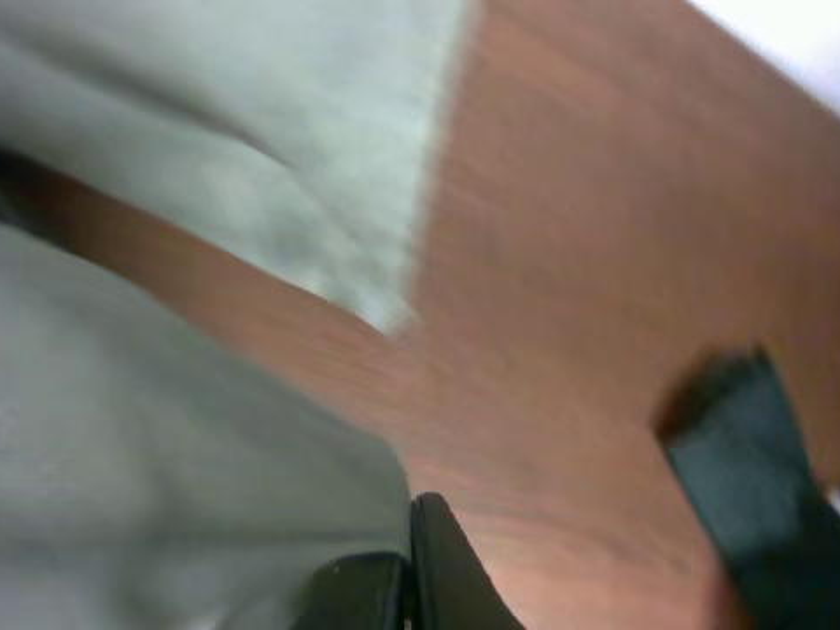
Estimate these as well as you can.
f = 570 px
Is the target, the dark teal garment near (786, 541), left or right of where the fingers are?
Right.
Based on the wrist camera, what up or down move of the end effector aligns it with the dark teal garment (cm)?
Down 22.6 centimetres.
